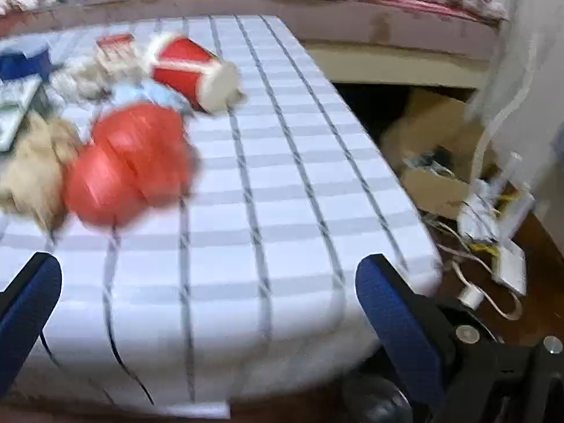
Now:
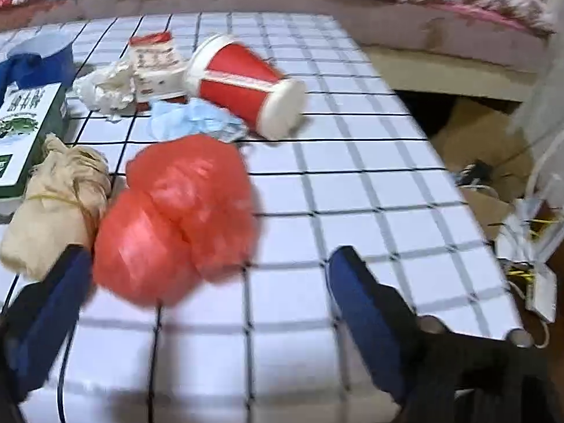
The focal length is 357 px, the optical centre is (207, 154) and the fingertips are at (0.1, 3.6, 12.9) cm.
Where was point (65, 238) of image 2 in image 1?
[46, 182]
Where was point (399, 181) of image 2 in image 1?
[318, 134]
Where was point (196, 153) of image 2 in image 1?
[142, 111]
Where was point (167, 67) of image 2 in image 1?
[128, 61]
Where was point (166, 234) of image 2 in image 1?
[119, 167]
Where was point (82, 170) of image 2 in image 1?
[58, 133]
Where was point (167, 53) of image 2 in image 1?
[127, 49]
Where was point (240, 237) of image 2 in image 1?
[177, 172]
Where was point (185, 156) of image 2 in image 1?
[134, 113]
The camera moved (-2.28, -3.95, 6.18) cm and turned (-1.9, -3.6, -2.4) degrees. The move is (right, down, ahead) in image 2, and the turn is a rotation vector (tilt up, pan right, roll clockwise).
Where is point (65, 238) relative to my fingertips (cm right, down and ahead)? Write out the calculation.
Match in image 1: (46, 182)
Lens distortion: too large to triangulate
Depth by eye ≈ 17.2 cm
Right of the camera ≈ -7.4 cm
Down from the camera ≈ 4.4 cm
From the fingertips = (right, down, depth) - fingertips = (-7.4, 4.4, 17.2) - (0.1, 3.6, 12.9) = (-7.5, 0.8, 4.3) cm
Is that point where the fingertips would close? no
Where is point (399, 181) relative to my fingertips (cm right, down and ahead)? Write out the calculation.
Match in image 1: (318, 134)
Lens distortion: too large to triangulate
Depth by eye ≈ 23.5 cm
Right of the camera ≈ 14.2 cm
Down from the camera ≈ 2.0 cm
From the fingertips = (right, down, depth) - fingertips = (14.2, 2.0, 23.5) - (0.1, 3.6, 12.9) = (14.1, -1.6, 10.6) cm
Is that point where the fingertips would close? no
